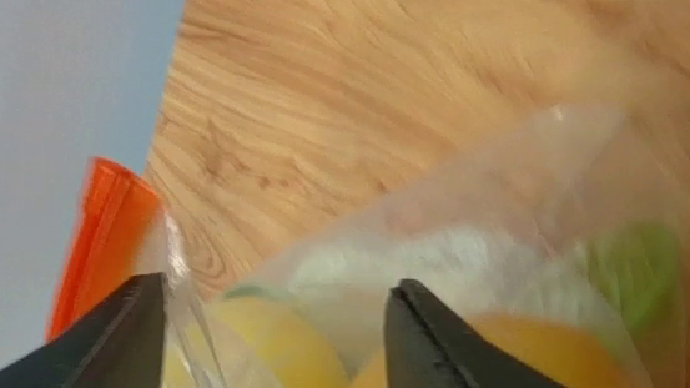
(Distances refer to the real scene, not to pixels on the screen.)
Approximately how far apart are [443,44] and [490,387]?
0.284 metres

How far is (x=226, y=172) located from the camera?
512 millimetres

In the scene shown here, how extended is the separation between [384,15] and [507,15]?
0.081 metres

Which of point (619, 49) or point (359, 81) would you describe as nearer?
point (619, 49)

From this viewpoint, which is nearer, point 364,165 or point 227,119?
point 364,165

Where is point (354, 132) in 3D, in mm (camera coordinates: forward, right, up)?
(406, 4, 31)

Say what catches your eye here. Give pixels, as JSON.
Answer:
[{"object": "orange", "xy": [564, 362]}, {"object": "yellow fruit", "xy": [292, 339]}]

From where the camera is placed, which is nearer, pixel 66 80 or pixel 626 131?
pixel 626 131

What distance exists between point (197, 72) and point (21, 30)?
148 mm

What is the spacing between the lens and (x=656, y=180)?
0.891ft

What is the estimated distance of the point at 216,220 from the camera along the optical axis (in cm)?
51.8

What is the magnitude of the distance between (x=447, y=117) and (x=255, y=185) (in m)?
0.161

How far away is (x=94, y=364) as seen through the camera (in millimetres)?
98

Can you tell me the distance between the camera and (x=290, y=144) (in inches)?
17.86

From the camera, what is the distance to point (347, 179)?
0.408 meters

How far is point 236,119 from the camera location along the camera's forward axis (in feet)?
1.673

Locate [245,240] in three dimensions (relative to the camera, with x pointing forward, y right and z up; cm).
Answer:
(48.5, -6.1, -2.8)

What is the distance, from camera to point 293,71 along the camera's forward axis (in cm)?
45.9
